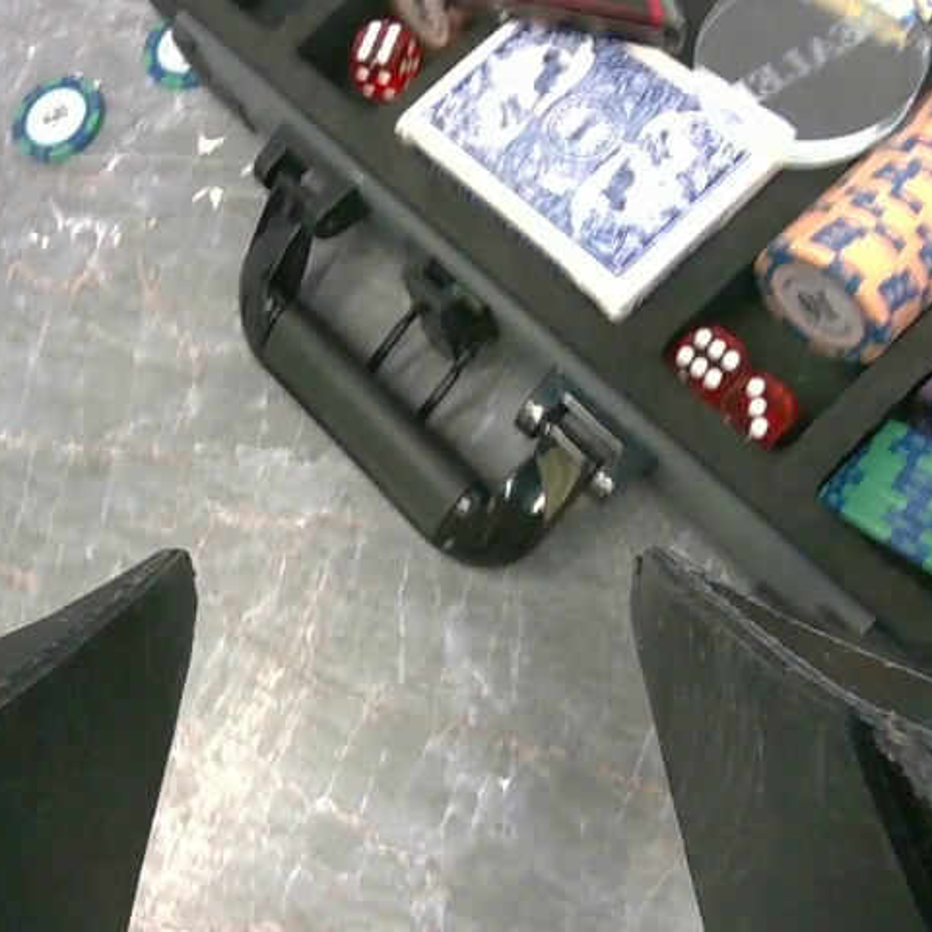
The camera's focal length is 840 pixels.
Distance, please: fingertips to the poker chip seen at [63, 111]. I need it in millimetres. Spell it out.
Two hundred ninety-five millimetres.
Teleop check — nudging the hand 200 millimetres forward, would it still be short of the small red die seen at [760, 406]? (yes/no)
No.
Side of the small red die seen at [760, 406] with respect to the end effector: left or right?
Right.
